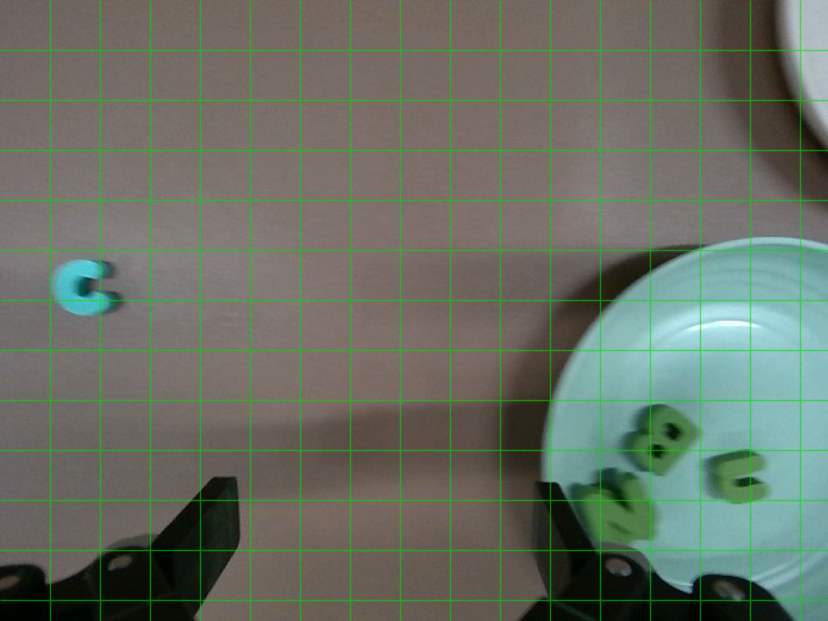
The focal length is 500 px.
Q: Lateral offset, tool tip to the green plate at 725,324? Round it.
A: 16 centimeters to the right.
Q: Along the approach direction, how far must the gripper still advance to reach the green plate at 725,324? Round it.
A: 8 centimeters.
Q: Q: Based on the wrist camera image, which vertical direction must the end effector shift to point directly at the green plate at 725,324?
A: Up.
